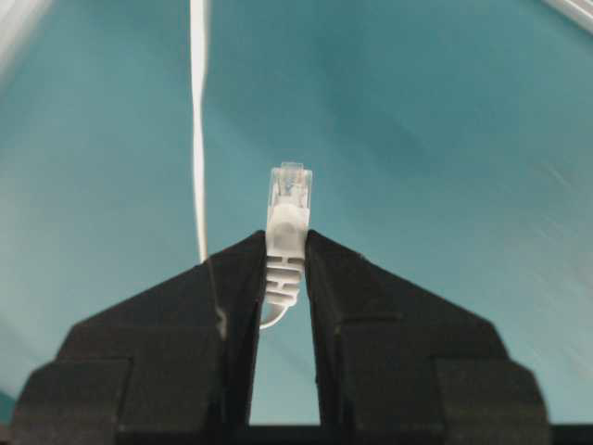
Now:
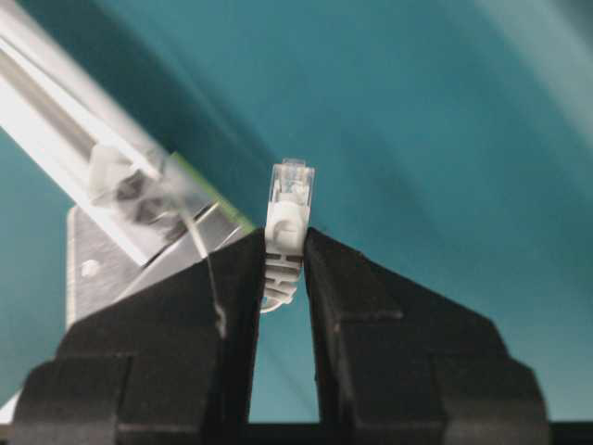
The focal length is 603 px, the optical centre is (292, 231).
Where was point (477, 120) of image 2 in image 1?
out of view
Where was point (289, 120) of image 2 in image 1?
out of view
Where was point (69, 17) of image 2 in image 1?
out of view
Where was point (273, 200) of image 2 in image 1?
moved
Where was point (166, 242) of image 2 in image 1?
out of view
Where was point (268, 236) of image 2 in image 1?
moved
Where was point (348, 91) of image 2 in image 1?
out of view
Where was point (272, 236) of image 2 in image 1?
moved
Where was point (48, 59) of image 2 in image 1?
out of view
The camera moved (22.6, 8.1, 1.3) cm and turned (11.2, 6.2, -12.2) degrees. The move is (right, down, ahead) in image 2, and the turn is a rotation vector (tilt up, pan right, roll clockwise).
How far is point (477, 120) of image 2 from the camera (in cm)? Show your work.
Match in image 1: out of view, so can't triangulate
Estimated depth: about 22.1 cm
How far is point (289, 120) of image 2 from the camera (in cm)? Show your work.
Match in image 1: out of view, so can't triangulate
Estimated depth: about 21.5 cm
